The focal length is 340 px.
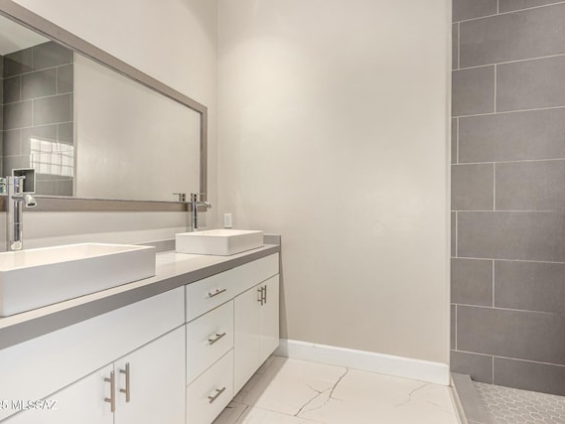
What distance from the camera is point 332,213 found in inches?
88.3

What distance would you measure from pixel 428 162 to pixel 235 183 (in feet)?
4.29

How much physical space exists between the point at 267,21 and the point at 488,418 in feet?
8.70

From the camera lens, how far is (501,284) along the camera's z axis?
191 cm

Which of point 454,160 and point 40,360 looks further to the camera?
point 454,160

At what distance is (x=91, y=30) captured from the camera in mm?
1539

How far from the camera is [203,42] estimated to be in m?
2.34

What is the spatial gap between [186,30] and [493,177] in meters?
2.07

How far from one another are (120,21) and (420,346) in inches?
96.1

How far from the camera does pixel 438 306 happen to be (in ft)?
6.70

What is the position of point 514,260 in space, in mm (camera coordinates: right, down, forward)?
(1307, 273, 1878)

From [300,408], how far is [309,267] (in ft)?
2.78

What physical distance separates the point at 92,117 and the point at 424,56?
185 centimetres

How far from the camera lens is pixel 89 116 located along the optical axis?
5.12 ft

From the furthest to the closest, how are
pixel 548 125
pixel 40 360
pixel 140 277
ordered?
pixel 548 125, pixel 140 277, pixel 40 360

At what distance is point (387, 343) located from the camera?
214 centimetres

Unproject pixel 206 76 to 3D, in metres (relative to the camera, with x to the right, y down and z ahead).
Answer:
(-0.54, -0.95, 2.40)

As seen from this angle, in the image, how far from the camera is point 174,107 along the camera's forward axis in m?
2.10

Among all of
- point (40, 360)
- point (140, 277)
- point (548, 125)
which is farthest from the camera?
point (548, 125)

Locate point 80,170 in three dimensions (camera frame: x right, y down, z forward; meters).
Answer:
(-0.89, -0.18, 1.52)

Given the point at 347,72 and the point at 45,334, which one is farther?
the point at 347,72

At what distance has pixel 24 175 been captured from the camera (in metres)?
1.27
